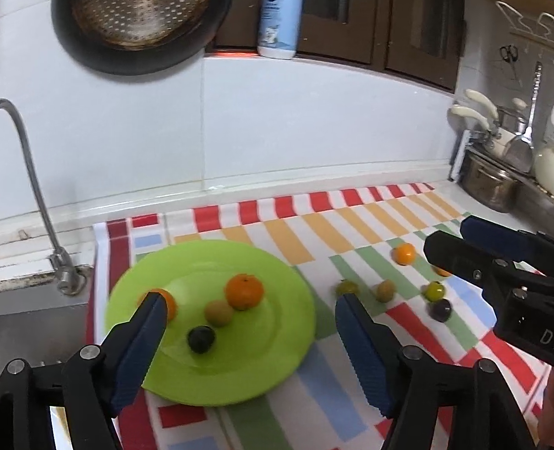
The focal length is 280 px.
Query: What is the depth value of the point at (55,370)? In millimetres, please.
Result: 58 mm.
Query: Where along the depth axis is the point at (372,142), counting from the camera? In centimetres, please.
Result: 54.0 cm.
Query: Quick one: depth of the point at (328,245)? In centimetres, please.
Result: 41.8 cm.
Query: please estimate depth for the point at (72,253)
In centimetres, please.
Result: 33.3 cm.
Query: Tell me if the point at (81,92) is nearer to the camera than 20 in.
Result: Yes.
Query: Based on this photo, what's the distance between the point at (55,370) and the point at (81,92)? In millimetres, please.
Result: 346 mm.
